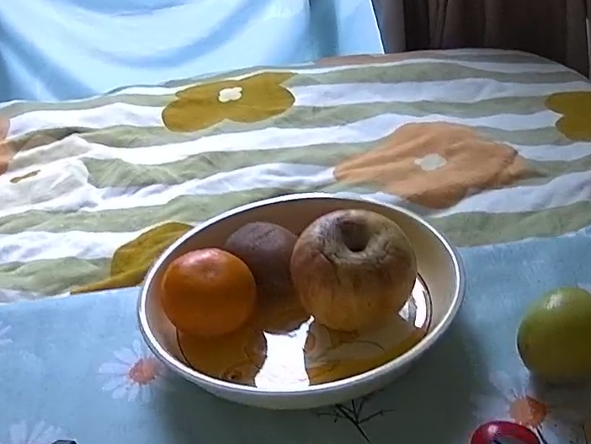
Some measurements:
Which edge of the image, left or right, should be trimmed inward to remove the kiwi located at (261, 245) while keeping the wrinkled brown apple located at (354, 264)?
(a) right
(b) left
Answer:
(b)
Suppose a hand passes sideways just in front of the lens, blocking the wrinkled brown apple located at (354, 264) earlier than the kiwi located at (261, 245). From which side, left or right, did it enter?
(a) right
(b) left
Answer:
(a)
